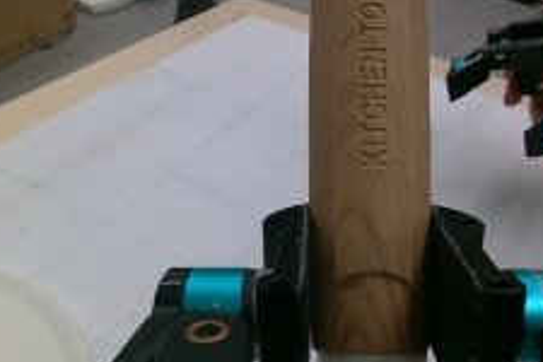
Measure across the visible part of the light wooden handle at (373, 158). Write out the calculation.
True size: about 2.4 cm
Edges: (310, 158), (428, 158)
Size in pixels = 428 - 310 = 118 px
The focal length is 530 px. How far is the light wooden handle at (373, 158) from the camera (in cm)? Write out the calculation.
Depth = focal length * true size / size in pixels = 530 * 2.4 / 118 = 10.8 cm
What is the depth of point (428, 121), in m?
0.109
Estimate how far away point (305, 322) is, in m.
0.082
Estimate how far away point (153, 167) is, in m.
0.427
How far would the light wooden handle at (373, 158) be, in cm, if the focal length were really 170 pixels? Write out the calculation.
Depth = focal length * true size / size in pixels = 170 * 2.4 / 118 = 3.5 cm
